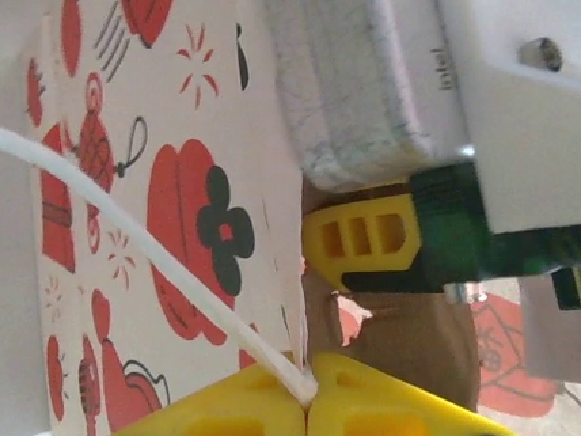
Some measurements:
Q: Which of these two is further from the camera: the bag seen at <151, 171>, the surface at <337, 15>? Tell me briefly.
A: The bag seen at <151, 171> is further away.
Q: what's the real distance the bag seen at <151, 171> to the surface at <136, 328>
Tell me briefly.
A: Somewhere around 5.6 cm.
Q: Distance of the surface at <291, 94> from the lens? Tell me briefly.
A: The surface at <291, 94> sits about 7.8 cm away.
